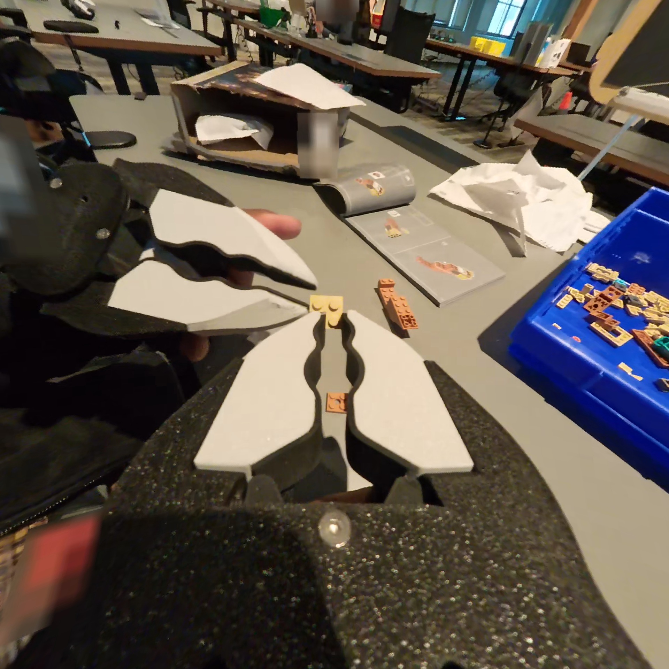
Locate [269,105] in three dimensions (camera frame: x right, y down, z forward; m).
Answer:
(-0.116, -0.407, 0.498)

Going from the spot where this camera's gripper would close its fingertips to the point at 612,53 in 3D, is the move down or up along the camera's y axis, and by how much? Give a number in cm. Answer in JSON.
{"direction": "up", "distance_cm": 43.7}

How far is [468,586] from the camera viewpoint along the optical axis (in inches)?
1.71

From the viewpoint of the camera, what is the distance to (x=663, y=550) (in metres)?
0.182

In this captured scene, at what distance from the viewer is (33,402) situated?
21.5 centimetres

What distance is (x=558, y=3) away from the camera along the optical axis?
484.5cm

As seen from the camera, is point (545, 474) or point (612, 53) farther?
point (612, 53)

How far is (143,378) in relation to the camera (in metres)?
0.242

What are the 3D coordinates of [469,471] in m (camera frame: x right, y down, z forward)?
(0.030, 0.031, 0.064)

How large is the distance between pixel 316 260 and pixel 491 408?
232mm

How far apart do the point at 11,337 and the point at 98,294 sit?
0.397ft

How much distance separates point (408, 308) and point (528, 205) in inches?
12.95

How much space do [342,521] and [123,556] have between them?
39mm

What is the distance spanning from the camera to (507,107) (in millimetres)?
4182

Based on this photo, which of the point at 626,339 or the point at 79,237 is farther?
the point at 626,339

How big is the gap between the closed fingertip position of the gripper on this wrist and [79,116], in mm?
693

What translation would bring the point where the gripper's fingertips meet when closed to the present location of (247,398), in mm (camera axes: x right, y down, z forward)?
(-25, 28, -64)

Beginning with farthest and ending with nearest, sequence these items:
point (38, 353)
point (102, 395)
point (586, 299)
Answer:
point (586, 299)
point (102, 395)
point (38, 353)

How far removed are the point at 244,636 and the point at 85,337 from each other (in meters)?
0.252

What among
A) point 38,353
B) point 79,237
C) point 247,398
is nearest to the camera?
point 247,398

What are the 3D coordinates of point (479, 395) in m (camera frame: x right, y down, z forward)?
(0.123, 0.052, 0.238)

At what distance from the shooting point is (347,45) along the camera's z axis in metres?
2.638

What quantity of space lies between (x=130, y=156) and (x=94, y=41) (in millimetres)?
1439

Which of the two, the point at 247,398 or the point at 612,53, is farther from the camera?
the point at 612,53

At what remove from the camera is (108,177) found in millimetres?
141

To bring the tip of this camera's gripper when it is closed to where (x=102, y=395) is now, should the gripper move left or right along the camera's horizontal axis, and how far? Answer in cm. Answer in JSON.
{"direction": "left", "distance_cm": 19.0}

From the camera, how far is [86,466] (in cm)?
19.1
